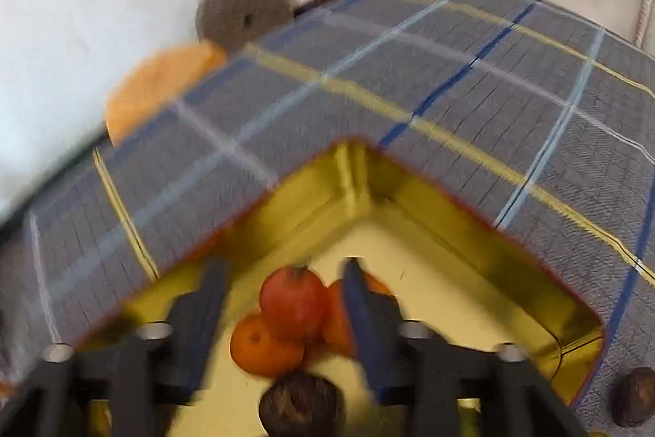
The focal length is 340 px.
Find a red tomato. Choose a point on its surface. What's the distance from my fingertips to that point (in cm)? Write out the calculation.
Where the fingertips would meet: at (285, 274), depth ≈ 12.9 cm
Red tomato: at (292, 299), depth ≈ 13.6 cm
Ahead = object depth - fingertip depth = 13.6 - 12.9 = 0.7 cm
Right of the fingertips ≈ 0.3 cm
Down from the fingertips ≈ 1.3 cm
Straight-line distance = √(ahead² + right² + down²) = √(0.7² + 0.3² + 1.3²) = 1.5 cm
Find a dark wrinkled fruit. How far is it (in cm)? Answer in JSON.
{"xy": [301, 405], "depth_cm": 12.3}
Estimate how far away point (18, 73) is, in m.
1.039
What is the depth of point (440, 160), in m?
0.214
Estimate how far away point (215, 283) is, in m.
0.099
